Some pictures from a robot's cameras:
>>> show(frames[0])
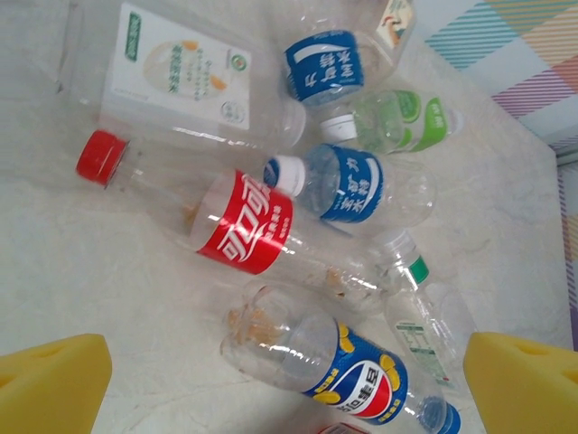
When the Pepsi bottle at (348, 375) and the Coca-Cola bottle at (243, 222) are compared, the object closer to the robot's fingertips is the Coca-Cola bottle.
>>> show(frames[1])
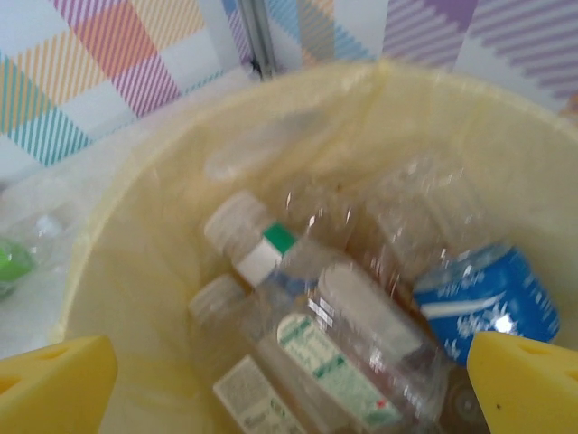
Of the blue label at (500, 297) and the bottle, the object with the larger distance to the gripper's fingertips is the blue label.
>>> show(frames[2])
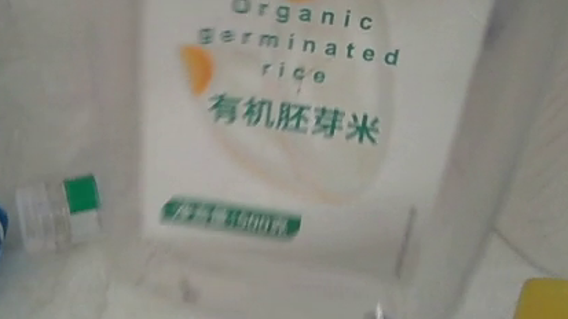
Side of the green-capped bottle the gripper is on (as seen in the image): right
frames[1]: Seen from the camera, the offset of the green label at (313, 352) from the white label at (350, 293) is 2.1 centimeters to the left, 3.1 centimeters down and 0.7 centimeters back.
